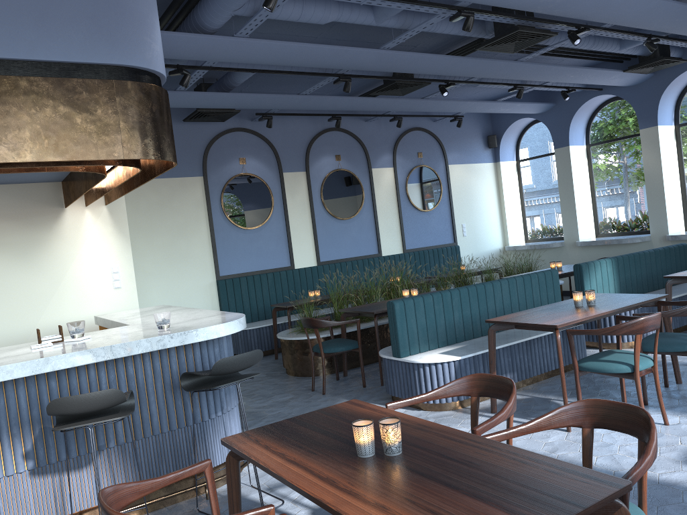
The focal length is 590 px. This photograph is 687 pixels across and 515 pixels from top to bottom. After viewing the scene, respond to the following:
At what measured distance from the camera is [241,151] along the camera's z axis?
29.5 feet

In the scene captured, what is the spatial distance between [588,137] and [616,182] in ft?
3.17

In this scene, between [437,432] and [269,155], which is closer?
[437,432]

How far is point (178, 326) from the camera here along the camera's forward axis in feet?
12.8

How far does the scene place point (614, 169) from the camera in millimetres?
10341

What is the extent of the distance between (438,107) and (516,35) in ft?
10.3

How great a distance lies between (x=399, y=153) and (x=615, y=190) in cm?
381

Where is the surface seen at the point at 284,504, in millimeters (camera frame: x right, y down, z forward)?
(-356, 1482, 3567)

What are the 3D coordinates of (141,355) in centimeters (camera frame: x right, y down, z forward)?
(-125, 61, 369)

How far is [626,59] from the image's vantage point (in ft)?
30.5

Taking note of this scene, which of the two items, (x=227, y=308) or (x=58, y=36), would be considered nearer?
(x=58, y=36)

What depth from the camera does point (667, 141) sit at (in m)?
9.26

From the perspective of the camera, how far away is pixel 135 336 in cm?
360

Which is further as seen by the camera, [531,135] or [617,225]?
[531,135]

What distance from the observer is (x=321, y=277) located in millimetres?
9574

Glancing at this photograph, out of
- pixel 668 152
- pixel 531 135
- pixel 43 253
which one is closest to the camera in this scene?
pixel 43 253

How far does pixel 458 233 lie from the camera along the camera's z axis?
11.3m

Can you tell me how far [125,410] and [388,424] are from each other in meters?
1.77

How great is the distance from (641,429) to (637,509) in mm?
279

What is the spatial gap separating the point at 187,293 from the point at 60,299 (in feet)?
8.01

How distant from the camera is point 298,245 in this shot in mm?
9463

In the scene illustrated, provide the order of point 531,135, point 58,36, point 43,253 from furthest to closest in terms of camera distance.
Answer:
point 531,135 > point 43,253 > point 58,36

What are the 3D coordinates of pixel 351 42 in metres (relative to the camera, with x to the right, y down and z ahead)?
(0.09, -2.62, 7.26)
